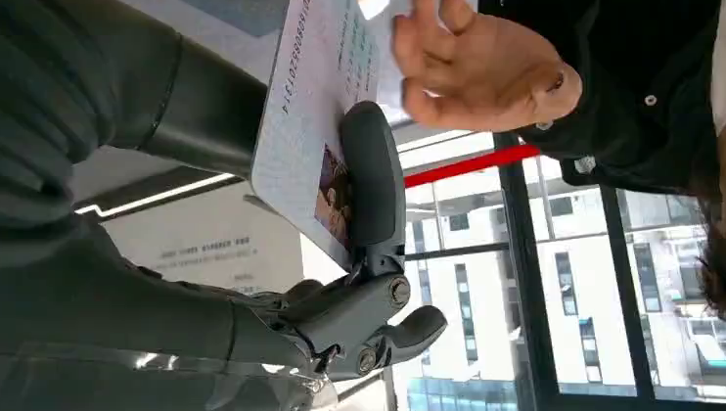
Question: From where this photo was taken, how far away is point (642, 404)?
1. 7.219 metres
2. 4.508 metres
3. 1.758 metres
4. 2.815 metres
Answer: 4

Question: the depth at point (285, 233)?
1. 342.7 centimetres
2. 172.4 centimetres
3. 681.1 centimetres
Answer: 1

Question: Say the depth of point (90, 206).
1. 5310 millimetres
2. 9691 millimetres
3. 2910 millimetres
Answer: 1

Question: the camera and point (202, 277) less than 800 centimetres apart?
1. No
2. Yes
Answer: 2

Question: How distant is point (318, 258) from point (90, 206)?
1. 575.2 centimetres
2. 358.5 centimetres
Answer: 2

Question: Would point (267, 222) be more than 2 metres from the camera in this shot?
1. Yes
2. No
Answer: 1

